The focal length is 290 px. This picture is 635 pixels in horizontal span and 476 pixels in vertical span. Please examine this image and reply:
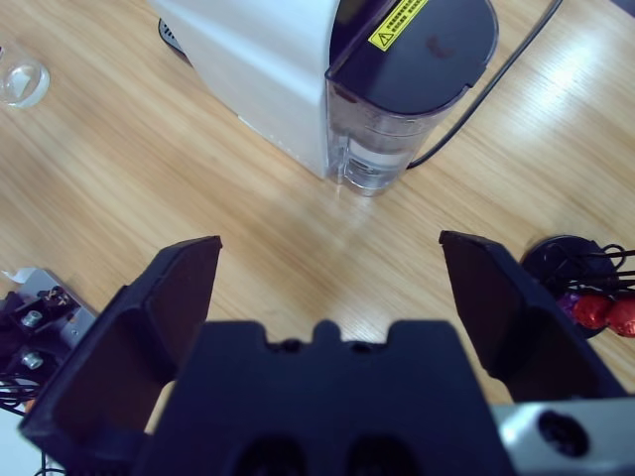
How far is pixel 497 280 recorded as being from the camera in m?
0.08

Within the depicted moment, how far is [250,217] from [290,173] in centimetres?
6.7

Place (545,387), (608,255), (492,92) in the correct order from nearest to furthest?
(545,387), (608,255), (492,92)

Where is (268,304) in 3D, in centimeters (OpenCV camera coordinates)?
(-6.2, 5.7, 31.8)

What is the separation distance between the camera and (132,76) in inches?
13.64

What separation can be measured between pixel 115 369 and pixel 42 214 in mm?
390

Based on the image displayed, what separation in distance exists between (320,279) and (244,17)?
0.747 feet

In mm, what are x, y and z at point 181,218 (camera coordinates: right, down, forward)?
(-162, -38, 328)

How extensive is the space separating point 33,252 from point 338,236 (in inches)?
13.65

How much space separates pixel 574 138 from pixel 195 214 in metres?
0.44

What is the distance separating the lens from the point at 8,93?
13.61 inches

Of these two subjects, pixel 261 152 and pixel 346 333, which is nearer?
pixel 346 333

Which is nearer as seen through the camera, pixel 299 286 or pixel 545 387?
pixel 545 387

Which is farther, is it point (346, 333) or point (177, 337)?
point (346, 333)

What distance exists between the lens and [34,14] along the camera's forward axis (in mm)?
359

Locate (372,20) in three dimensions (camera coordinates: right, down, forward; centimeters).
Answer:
(2.7, -13.3, 16.7)

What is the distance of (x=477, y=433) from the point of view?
41 mm

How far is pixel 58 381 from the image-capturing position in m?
0.05

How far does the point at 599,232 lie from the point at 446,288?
0.599 ft

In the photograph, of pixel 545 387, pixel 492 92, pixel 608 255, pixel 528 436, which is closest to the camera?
pixel 528 436

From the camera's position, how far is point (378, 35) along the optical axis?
0.17 m

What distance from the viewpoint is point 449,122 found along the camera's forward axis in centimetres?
33.3

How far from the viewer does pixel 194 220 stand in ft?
1.08
